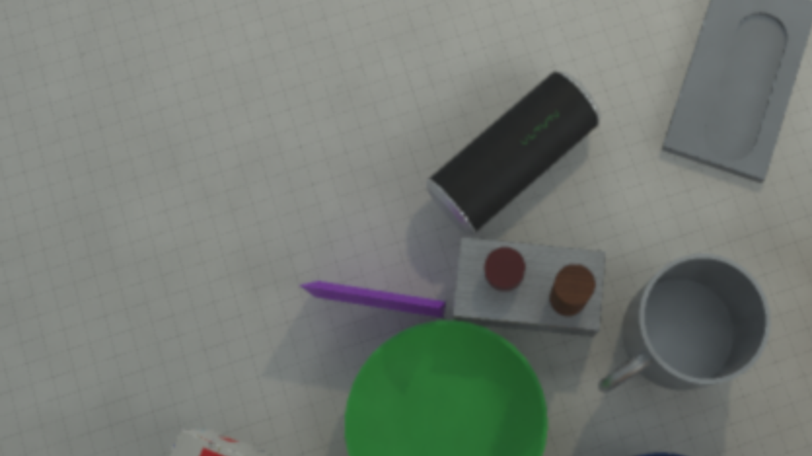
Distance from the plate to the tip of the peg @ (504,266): 0.8 inches
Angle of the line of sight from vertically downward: 13 degrees
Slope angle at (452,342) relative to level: 45 degrees
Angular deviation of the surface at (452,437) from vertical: 90 degrees
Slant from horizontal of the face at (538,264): 0 degrees
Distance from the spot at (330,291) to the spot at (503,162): 6.0 inches
